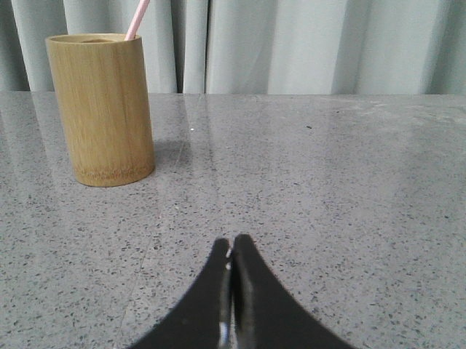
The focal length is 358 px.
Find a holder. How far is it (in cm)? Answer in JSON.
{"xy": [102, 109], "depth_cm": 30.1}
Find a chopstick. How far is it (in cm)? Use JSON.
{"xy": [137, 19], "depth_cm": 33.4}
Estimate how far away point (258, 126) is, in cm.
50.7
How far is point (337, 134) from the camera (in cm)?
47.5
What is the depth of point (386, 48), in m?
0.659
